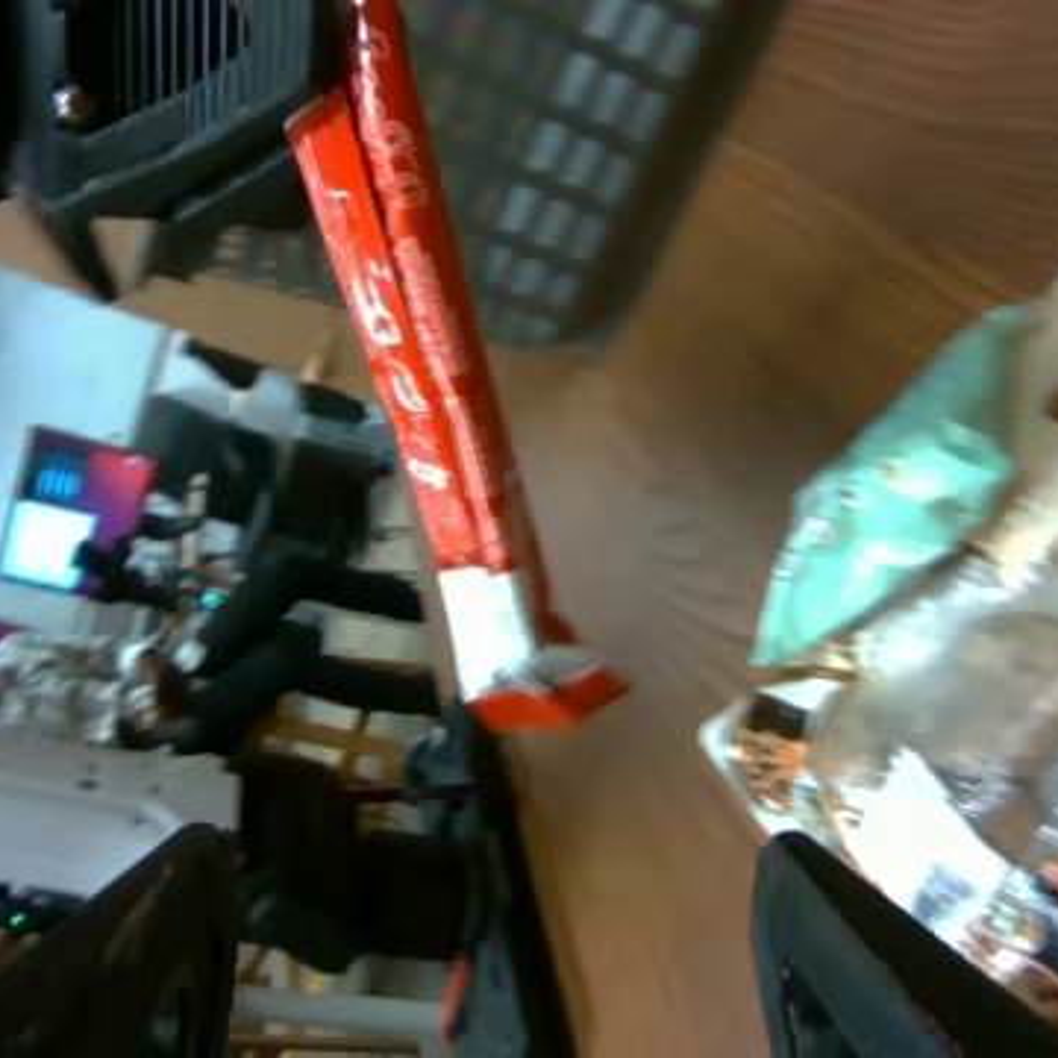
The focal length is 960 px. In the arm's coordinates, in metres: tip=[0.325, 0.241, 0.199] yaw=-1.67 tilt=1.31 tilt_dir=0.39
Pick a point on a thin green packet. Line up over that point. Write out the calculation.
Thin green packet: at (900, 501)
Where the gripper would land: right of the picture
Offset right in the picture ≈ -0.052 m
Offset up in the picture ≈ 0.136 m
Picture right, in the arm's axes = (cos(yaw), sin(yaw)) = (cos(-1.67), sin(-1.67)) = (-0.099, -0.995)
Picture up, in the arm's axes = (-sin(yaw), cos(yaw)) = (0.995, -0.099)
Move = offset right × picture right + offset up × picture up = -0.052 × (-0.099, -0.995) + 0.136 × (0.995, -0.099) = (0.140, 0.038) m
Target = tip + move = (0.325, 0.241) + (0.140, 0.038) = (0.465, 0.279) m
Distance to move = √(0.140² + 0.038²) = 0.145 m
Already lined up (within 0.02 m)? 0.145 ≥ 0.02, so no
